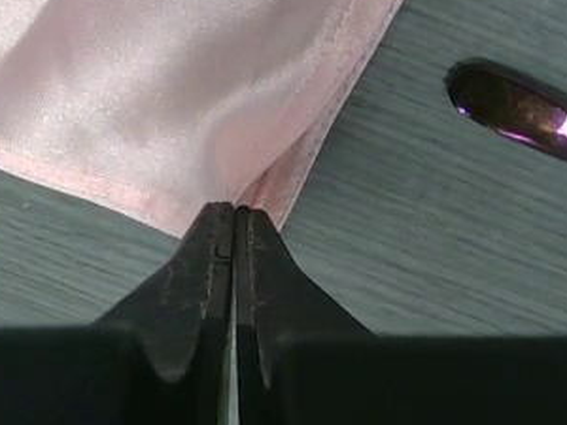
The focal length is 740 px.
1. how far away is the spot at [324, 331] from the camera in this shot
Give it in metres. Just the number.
0.087
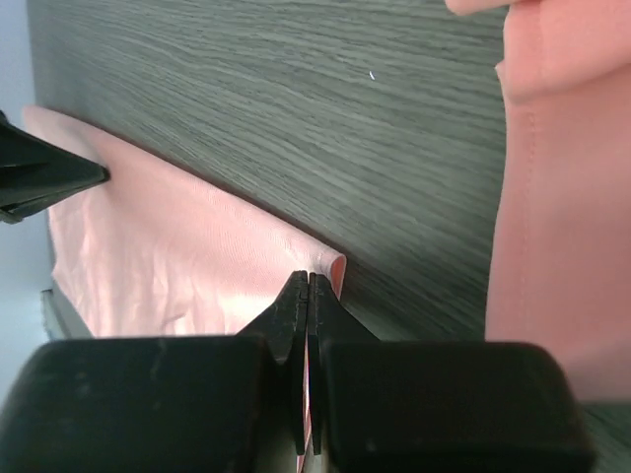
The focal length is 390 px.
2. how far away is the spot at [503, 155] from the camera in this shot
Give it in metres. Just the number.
0.099
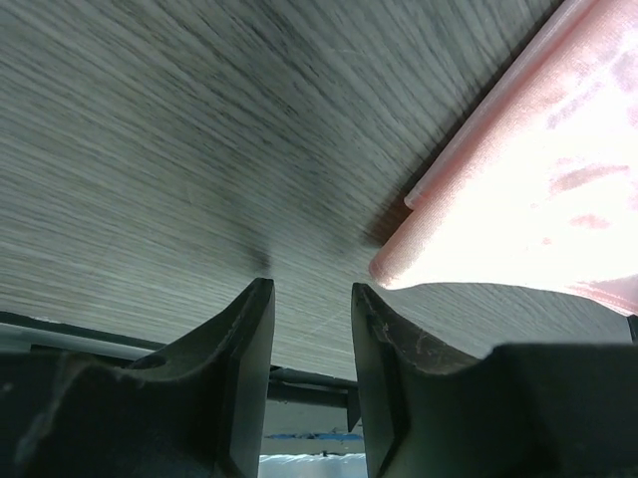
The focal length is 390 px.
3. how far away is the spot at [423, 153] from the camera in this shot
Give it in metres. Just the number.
0.124
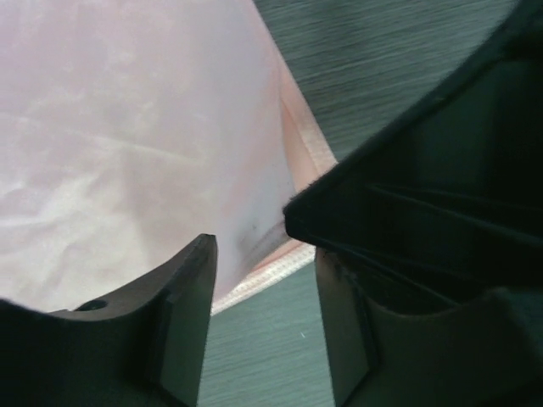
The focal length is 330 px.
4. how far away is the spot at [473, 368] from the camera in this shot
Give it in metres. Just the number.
0.040
